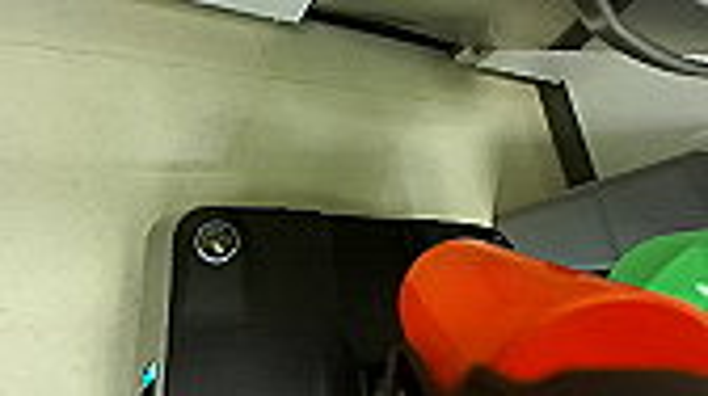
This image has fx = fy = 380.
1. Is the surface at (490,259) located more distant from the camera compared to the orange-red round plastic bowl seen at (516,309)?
yes
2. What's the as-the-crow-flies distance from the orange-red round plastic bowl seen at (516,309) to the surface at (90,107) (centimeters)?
87.9
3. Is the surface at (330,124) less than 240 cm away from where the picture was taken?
yes
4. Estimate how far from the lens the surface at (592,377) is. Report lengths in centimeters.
10.6
